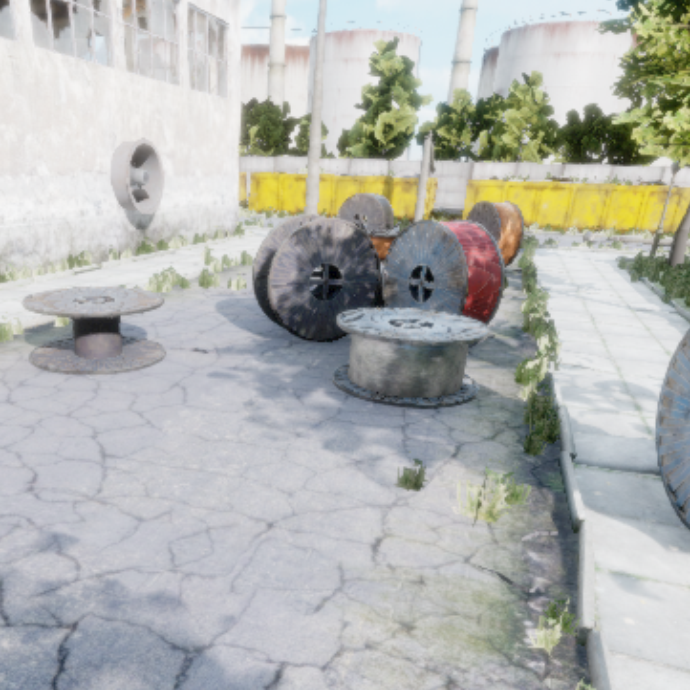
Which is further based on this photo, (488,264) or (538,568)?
(488,264)

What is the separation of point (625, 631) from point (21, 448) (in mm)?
5694

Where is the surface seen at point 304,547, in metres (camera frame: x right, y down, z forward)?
(-0.33, 1.64, 4.74)

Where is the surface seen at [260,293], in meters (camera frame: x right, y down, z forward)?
(-1.56, -0.88, 11.21)

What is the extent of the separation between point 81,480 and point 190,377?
333 cm

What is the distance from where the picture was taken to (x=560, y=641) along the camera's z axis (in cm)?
399

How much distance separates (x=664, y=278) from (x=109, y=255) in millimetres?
16582

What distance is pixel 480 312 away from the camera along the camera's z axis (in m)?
10.9

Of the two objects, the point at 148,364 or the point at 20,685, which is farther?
the point at 148,364

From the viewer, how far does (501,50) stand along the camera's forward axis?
75646 mm

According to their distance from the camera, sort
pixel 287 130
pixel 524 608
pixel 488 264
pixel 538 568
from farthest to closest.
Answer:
1. pixel 287 130
2. pixel 488 264
3. pixel 538 568
4. pixel 524 608

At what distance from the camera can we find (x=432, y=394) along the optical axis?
8388 mm

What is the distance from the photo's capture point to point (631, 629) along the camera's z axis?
4185 millimetres

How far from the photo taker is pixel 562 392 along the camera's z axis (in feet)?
30.2

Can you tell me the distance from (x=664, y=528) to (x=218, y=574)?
3.95 metres

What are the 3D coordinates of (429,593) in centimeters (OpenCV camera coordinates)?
(61, 181, 433)

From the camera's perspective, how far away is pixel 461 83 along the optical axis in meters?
73.8

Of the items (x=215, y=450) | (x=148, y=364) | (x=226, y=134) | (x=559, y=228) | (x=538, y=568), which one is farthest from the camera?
(x=559, y=228)

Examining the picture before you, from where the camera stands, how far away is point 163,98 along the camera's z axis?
21613mm

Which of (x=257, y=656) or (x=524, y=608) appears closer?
(x=257, y=656)

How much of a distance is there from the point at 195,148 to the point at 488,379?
1839 centimetres

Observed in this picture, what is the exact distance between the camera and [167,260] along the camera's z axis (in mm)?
19891

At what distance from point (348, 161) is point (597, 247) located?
74.4 ft
